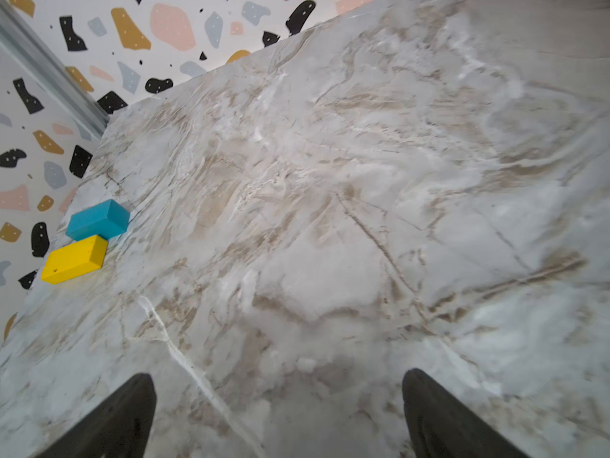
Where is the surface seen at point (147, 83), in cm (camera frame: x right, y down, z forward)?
(-26.2, -22.5, 40.4)

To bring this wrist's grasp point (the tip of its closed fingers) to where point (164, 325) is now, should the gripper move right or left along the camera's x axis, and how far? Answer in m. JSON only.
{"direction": "left", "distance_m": 0.094}

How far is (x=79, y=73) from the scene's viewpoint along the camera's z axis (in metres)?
0.381

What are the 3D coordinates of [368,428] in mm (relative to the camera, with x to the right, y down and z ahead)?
(30, 91, 125)

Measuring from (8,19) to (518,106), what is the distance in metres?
0.592

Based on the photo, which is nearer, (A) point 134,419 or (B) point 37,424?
(A) point 134,419

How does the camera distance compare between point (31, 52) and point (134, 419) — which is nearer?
point (134, 419)

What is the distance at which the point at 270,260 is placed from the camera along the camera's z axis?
0.609 feet

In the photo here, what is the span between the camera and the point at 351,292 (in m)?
0.161

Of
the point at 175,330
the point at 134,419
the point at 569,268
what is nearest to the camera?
the point at 134,419

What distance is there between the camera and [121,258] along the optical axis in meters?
0.223

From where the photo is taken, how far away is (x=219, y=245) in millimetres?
204

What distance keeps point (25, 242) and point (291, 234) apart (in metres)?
0.378

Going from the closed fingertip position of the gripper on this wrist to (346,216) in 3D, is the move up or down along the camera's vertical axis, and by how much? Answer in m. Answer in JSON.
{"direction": "up", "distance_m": 0.062}

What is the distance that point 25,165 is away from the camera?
0.319 meters

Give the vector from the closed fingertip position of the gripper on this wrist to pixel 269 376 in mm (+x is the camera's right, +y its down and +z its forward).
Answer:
(-11, 27, 53)

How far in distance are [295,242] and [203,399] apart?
4.38 inches

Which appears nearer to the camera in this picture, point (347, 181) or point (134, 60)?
point (347, 181)

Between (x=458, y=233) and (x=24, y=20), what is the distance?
57.9cm

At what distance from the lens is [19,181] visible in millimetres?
308

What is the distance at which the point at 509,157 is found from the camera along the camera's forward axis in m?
0.186

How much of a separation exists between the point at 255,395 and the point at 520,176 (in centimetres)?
20.5

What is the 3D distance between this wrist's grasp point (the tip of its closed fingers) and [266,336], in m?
0.067

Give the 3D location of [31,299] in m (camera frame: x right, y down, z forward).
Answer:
(-0.276, 0.066, 0.227)

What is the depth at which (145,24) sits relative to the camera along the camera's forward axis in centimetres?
35.0

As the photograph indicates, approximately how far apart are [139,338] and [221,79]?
329 mm

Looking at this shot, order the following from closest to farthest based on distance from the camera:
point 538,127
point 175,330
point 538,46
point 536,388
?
1. point 536,388
2. point 175,330
3. point 538,127
4. point 538,46
